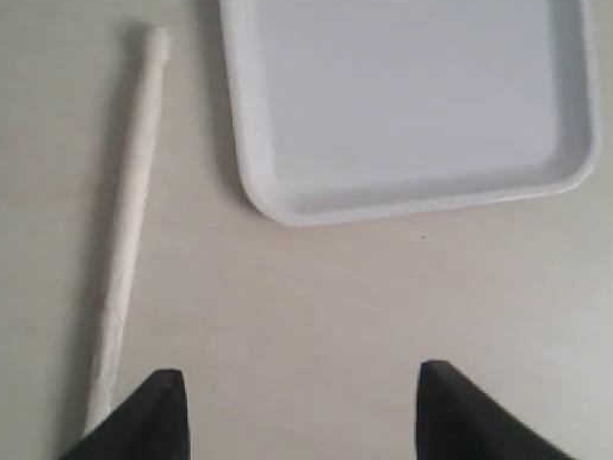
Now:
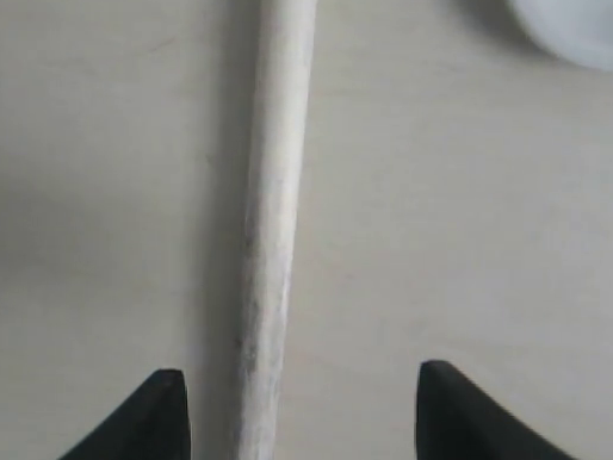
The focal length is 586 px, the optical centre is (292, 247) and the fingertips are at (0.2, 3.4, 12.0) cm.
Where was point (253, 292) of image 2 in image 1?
[102, 331]
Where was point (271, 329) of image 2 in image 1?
[110, 353]
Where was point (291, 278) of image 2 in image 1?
[124, 325]
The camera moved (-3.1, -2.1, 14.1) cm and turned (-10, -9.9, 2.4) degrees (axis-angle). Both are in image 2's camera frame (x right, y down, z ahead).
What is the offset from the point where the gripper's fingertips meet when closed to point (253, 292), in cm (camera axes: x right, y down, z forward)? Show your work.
Match in image 1: (102, 331)
Lens distortion: small
With the camera's turn undone = (102, 331) rotated by (10, 9.9, -2.4) degrees = (212, 232)
Parallax in y = 232 - 292 = -60 px
Pixels from centre = 232 - 247 = -15 px
Depth = (focal length · move down - pixels from centre · move ahead) / parallax = (586 · (-2.1) - (-15) · 14.1) / (-60) = (-1230.6 - (-211.5)) / (-60) = -1019.1 / (-60) = 17.0 cm
Right of the camera = (x - centre x) · depth / focal length = (253 - 292) · 17.0 / 586 = -1.1 cm
Down from the camera = (y - centre y) · depth / focal length = (292 - 247) · 17.0 / 586 = 1.3 cm
From the fingertips = (right, down, depth) - fingertips = (-1.1, 1.3, 17.0) - (0.2, 3.4, 12.0) = (-1.3, -2.1, 5.0) cm
Would the fingertips close on that exact spot? no
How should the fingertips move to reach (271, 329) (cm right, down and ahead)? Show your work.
Match in image 1: (110, 353)
Lens distortion: small
With the camera's turn undone = (110, 353) rotated by (10, 9.9, -2.4) degrees = (221, 252)
Parallax in y = 252 - 329 = -77 px
Pixels from centre = 252 - 247 = 5 px
Depth = (focal length · move down - pixels from centre · move ahead) / parallax = (586 · (-2.1) - 5 · 14.1) / (-77) = (-1230.6 - 70.5) / (-77) = -1301.1 / (-77) = 16.9 cm
Right of the camera = (x - centre x) · depth / focal length = (271 - 292) · 16.9 / 586 = -0.6 cm
Down from the camera = (y - centre y) · depth / focal length = (329 - 247) · 16.9 / 586 = 2.4 cm
From the fingertips = (right, down, depth) - fingertips = (-0.6, 2.4, 16.9) - (0.2, 3.4, 12.0) = (-0.8, -1.0, 4.9) cm
Would the fingertips close on that exact spot? no
